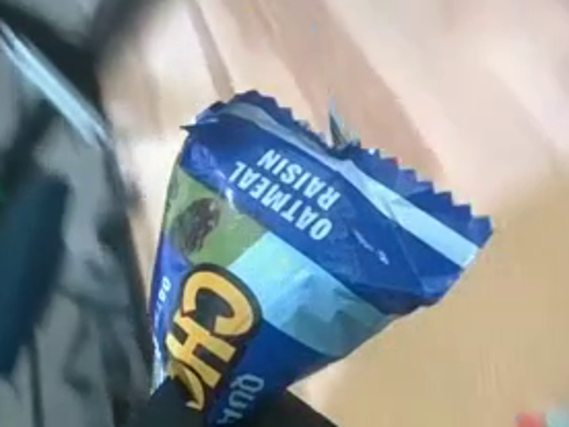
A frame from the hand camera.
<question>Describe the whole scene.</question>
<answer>A blue snack wrapper with white and yellow lettering, including the words "OATMEAL RAISIN", is held up close to the camera. Behind it is a blurry light tan surface, with dark and grey shapes along the left side. A bit of red and pale teal shows at the bottom right corner.</answer>
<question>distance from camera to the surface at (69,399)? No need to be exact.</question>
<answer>206 cm.</answer>
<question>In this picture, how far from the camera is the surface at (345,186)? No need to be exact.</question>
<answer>8 cm.</answer>
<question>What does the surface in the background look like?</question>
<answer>It is a light tan, wood-like surface, somewhat blurred.</answer>
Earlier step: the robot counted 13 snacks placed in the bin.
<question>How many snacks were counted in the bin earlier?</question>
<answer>13 snacks</answer>
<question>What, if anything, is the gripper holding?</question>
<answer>It is holding a blue wrapped snack with a zigzag-edged end.</answer>
